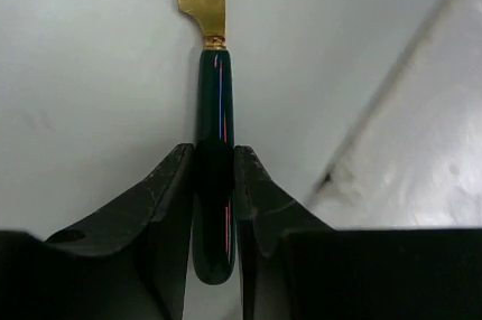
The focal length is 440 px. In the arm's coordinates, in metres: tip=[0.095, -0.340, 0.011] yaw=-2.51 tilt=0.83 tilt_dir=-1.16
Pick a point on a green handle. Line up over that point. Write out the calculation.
Green handle: at (214, 225)
Spot straight below the gripper: (220, 153)
Error right in the picture ≈ -0.003 m
Error up in the picture ≈ -0.024 m
Picture right, in the arm's axes = (cos(yaw), sin(yaw)) = (cos(-2.51), sin(-2.51)) = (-0.807, -0.590)
Picture up, in the arm's axes = (-sin(yaw), cos(yaw)) = (0.590, -0.807)
Move = error right * picture right + error up * picture up = -0.003 * (-0.807, -0.590) + (-0.024) * (0.590, -0.807) = (-0.012, 0.021) m
Target = tip + move = (0.095, -0.340) + (-0.012, 0.021) = (0.083, -0.319) m
Length of the move = sqrt((-0.012)^2 + 0.021^2) = 0.024 m
Lined up before the move (within 0.02 m)? 0.024 >= 0.02, so no
